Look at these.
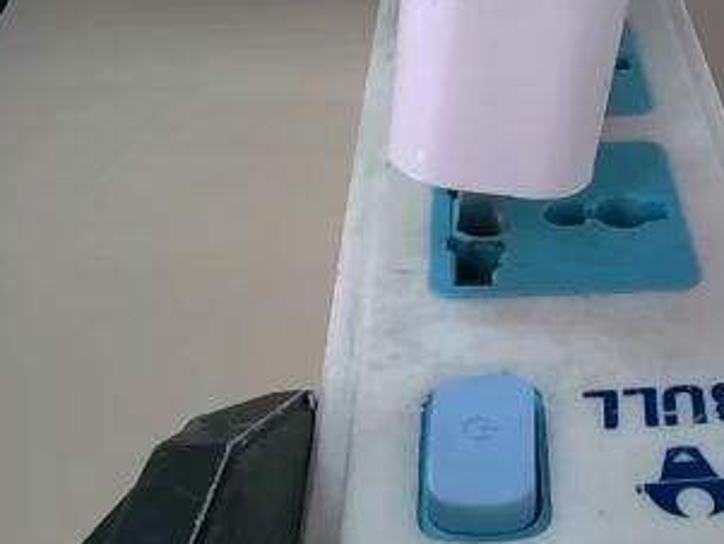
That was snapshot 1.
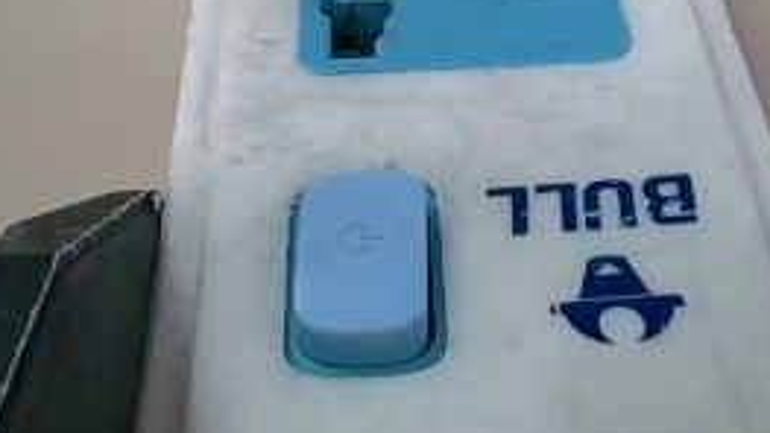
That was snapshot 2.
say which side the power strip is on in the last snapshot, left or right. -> Right
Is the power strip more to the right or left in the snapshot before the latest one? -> Right
